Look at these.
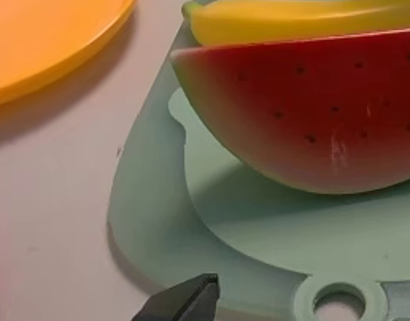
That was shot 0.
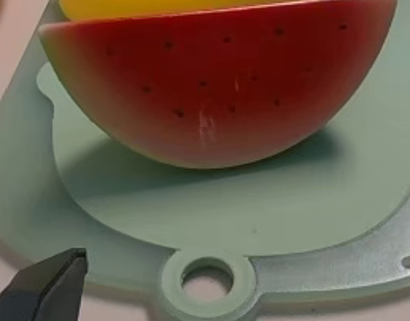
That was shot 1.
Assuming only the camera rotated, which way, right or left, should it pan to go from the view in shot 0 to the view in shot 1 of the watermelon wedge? right
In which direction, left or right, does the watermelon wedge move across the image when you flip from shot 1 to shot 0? right
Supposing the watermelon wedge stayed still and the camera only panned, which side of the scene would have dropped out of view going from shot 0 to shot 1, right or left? left
